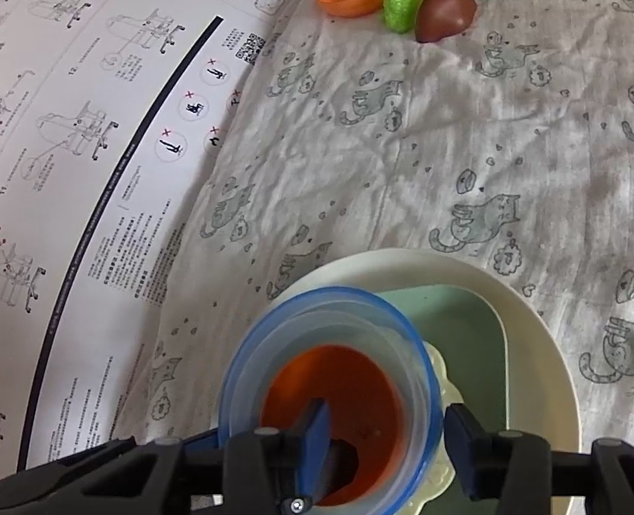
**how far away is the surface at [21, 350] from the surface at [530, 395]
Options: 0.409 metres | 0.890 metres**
0.409 metres

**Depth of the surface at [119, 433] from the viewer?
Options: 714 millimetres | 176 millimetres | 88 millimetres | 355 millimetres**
355 millimetres

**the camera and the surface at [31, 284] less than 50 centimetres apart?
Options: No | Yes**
Yes

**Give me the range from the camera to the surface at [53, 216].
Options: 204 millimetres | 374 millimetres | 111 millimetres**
374 millimetres

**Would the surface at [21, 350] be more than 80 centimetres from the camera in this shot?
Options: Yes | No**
No

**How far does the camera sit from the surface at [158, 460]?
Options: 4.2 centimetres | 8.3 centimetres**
8.3 centimetres

